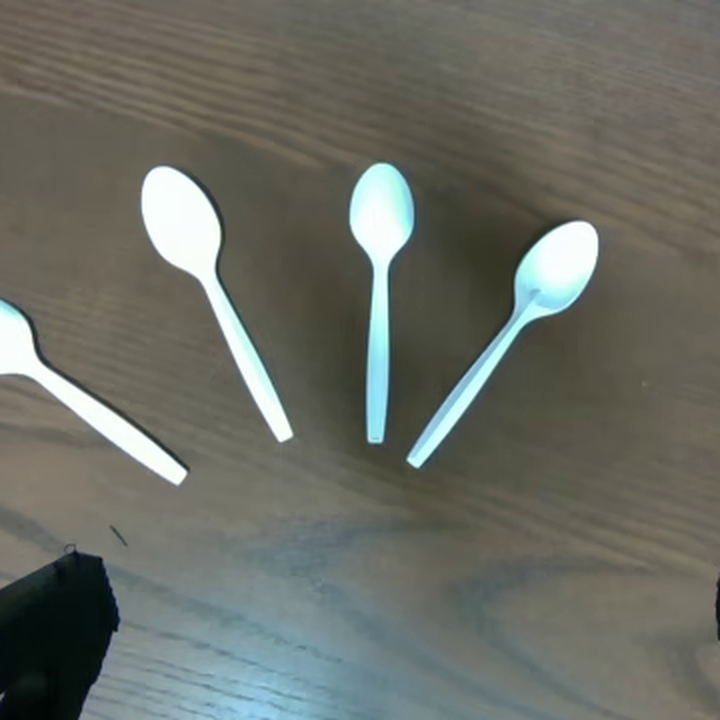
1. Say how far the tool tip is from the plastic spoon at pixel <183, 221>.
About 0.312 metres
